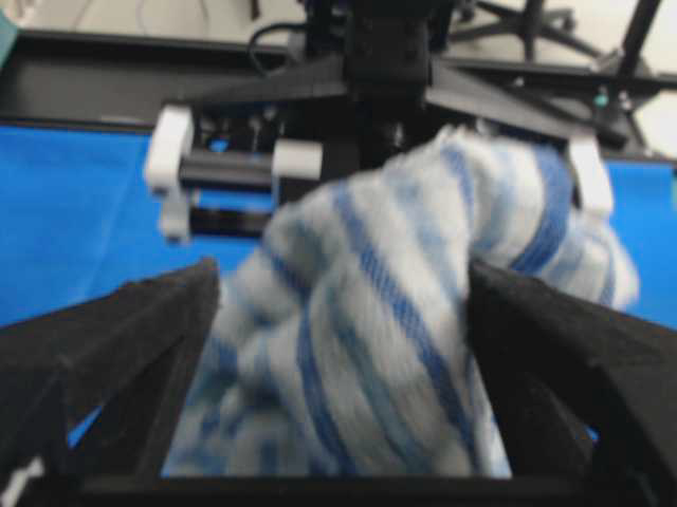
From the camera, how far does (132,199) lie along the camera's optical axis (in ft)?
2.005

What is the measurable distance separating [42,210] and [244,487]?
1.864ft

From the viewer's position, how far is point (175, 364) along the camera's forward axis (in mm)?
139

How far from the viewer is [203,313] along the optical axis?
15.2 cm

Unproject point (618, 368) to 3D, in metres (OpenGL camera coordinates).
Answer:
(0.040, -0.016, -0.092)

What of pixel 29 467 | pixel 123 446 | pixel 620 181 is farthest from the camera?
pixel 620 181

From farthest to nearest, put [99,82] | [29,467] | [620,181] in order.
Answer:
[99,82] → [620,181] → [29,467]

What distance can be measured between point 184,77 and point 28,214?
27.6 cm

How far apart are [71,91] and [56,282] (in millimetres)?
302

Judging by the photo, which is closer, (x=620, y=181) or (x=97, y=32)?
(x=620, y=181)

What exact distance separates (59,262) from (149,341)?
0.469 meters

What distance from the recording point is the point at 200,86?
77.0 centimetres

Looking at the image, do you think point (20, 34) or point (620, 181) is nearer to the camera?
point (620, 181)

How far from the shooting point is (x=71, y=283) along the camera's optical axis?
53.4 centimetres

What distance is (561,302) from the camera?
12.2cm

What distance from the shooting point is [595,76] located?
2.613ft

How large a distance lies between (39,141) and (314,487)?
66.0cm

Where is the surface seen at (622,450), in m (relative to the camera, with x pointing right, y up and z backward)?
(0.039, -0.027, -0.088)

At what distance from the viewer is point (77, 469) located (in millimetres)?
96

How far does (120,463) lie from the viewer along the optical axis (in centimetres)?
12.3

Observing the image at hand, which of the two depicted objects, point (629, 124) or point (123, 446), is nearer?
point (123, 446)

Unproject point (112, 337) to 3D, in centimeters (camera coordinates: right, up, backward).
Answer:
(-3.3, -1.4, -10.5)

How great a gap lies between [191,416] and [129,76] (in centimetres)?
67.7
